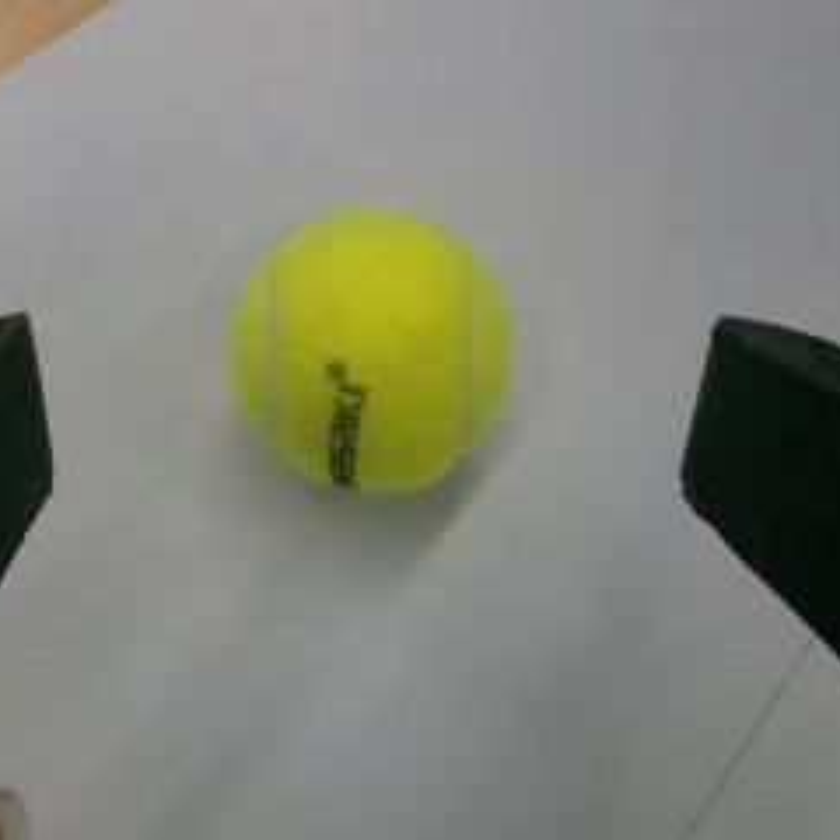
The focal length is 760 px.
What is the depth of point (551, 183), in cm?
24.8
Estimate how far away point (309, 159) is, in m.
0.247
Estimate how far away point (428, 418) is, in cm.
15.8
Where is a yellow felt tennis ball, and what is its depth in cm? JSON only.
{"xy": [372, 348], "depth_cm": 15.2}
